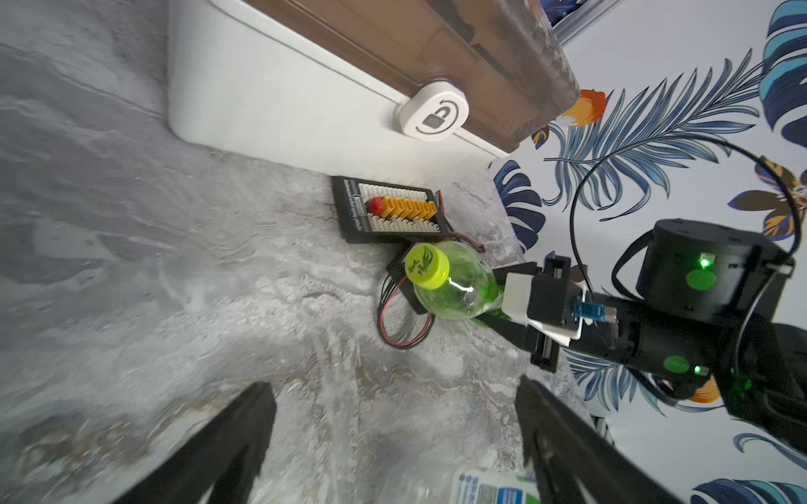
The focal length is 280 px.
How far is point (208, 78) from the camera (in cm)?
16.6
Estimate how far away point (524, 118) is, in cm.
28.6
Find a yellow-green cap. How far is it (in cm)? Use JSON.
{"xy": [427, 259], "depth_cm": 22.7}
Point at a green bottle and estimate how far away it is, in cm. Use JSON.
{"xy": [458, 291], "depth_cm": 23.2}
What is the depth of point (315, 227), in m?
0.27
